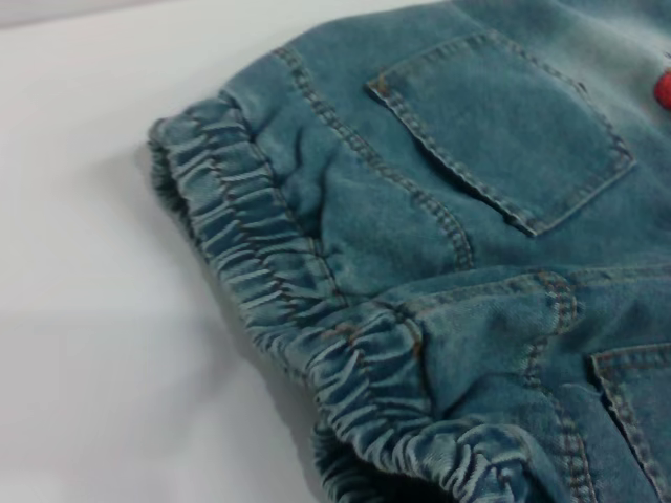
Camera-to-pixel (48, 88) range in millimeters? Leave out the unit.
306
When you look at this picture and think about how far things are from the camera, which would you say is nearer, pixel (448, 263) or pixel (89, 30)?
pixel (448, 263)
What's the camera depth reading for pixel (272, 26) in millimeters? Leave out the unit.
360
